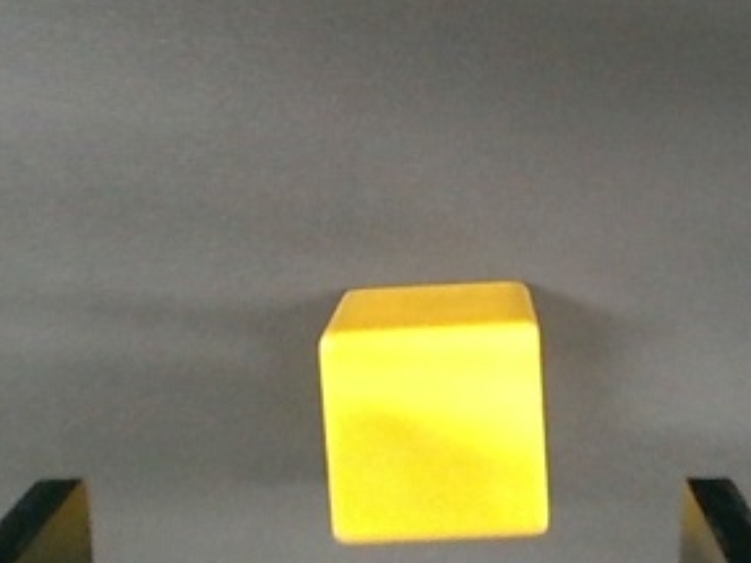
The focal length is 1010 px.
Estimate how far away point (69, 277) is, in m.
0.269
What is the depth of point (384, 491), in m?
0.223
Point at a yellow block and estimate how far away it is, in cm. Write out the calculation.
Pixel: (428, 363)
Endpoints: (323, 418), (542, 407)
Size in the image = √((542 − 323)² + (418 − 407)²) = 219 px
Actual size ≈ 4.8 cm
Depth = focal length × actual size ÷ size in the image = 1010 × 4.8 ÷ 219 = 22.1 cm
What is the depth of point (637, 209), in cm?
26.6
